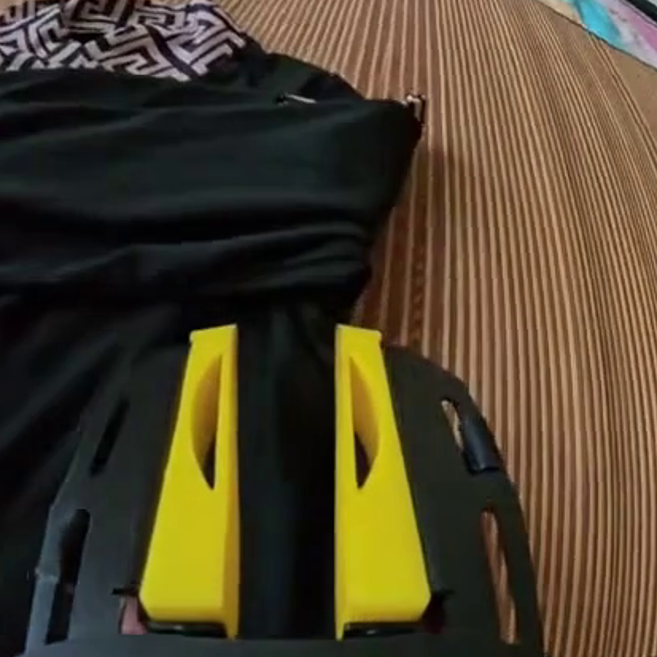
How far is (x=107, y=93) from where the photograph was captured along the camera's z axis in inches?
11.36

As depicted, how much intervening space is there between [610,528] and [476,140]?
35.9 cm

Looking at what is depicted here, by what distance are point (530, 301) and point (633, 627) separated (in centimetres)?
26.3

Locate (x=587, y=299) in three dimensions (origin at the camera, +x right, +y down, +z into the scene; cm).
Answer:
(22.5, -2.6, 35.5)

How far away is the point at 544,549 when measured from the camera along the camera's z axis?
9.84 inches

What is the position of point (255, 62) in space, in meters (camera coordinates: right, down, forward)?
(-0.062, -0.244, 0.367)

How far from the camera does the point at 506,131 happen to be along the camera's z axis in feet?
1.44

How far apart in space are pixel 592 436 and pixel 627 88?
0.68m

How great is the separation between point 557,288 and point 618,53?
75.3 cm

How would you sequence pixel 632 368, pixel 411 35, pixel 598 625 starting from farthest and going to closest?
pixel 411 35
pixel 632 368
pixel 598 625

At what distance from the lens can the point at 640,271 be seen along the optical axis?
1.314 ft

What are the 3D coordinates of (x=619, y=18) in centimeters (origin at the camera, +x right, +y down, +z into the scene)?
(76.6, -79.1, 85.8)

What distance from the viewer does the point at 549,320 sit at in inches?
13.14

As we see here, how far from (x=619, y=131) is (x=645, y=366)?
1.256ft

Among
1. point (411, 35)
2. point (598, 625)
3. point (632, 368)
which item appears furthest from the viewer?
point (411, 35)

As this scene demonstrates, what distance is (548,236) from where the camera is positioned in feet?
1.24

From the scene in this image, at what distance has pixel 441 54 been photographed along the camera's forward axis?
48.0 cm

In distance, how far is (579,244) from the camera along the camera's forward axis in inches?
15.09

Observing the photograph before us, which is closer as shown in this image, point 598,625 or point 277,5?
point 598,625

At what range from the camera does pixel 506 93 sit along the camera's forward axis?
1.568 feet

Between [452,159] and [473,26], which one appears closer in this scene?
[452,159]

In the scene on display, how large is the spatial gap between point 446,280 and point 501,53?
430 mm

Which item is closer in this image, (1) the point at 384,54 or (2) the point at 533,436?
(2) the point at 533,436
